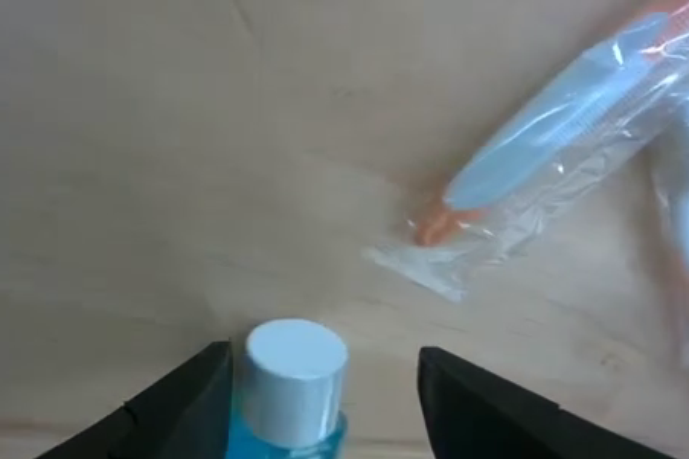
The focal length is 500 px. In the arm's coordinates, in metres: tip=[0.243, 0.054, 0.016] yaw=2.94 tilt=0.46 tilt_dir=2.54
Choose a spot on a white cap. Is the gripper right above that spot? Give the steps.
White cap: at (296, 349)
Spot straight below the gripper: (327, 365)
Offset right in the picture ≈ -0.006 m
Offset up in the picture ≈ 0.003 m
Picture right, in the arm's axes = (cos(yaw), sin(yaw)) = (cos(2.94), sin(2.94)) = (-0.980, 0.200)
Picture up, in the arm's axes = (-sin(yaw), cos(yaw)) = (-0.200, -0.980)
Move = offset right × picture right + offset up × picture up = -0.006 × (-0.980, 0.200) + 0.003 × (-0.200, -0.980) = (0.005, -0.004) m
Target = tip + move = (0.243, 0.054) + (0.005, -0.004) = (0.248, 0.050) m
Length of the move = √(0.005² + (-0.004)²) = 0.006 m
Lined up (within 0.02 m)? 0.006 < 0.02, so yes
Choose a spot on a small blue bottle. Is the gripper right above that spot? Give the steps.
Small blue bottle: at (288, 426)
Spot straight below the gripper: (327, 365)
Offset right in the picture ≈ -0.011 m
Offset up in the picture ≈ -0.010 m
Picture right, in the arm's axes = (cos(yaw), sin(yaw)) = (cos(2.94), sin(2.94)) = (-0.980, 0.200)
Picture up, in the arm's axes = (-sin(yaw), cos(yaw)) = (-0.200, -0.980)
Move = offset right × picture right + offset up × picture up = -0.011 × (-0.980, 0.200) + (-0.010) × (-0.200, -0.980) = (0.013, 0.008) m
Target = tip + move = (0.243, 0.054) + (0.013, 0.008) = (0.256, 0.062) m
Length of the move = √(0.013² + 0.008²) = 0.015 m
Lined up (within 0.02 m)? 0.015 < 0.02, so yes
